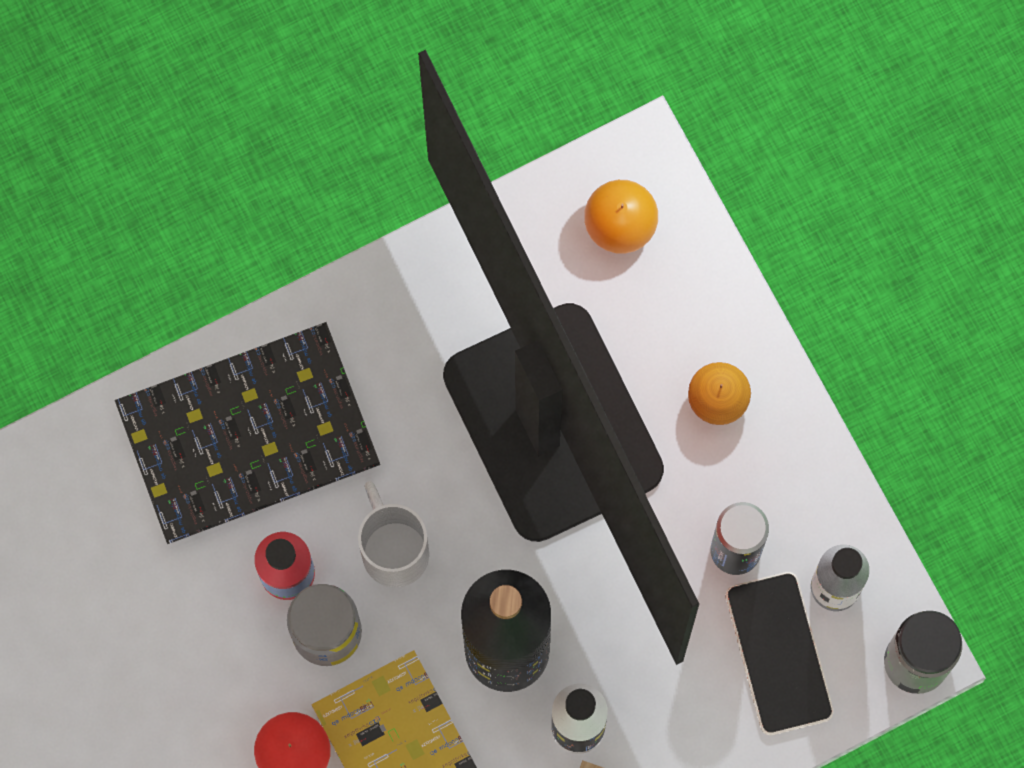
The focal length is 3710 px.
What's the as-the-crow-flies distance from the book seen at (247, 432) to the jar seen at (923, 652), in feet? Tell me briefly.
Estimated: 2.4 feet.
Distance, point (213, 423) to the phone seen at (779, 653), in feet? Answer in a sentence.
They're about 2.1 feet apart.
Give me the depth of the book seen at (247, 432). Answer in feet. Tell me briefly.
Depth: 12.7 feet.
Point (196, 467) is how far from point (456, 350), in feet? Tell me briefly.
1.0 feet
Give me the depth of the phone seen at (779, 653). Answer in feet. Tell me briefly.
Approximately 12.6 feet.
So how far away from us is the jar seen at (923, 652) in this picture, in feet? Tell me briefly.
Looks like 12.1 feet.
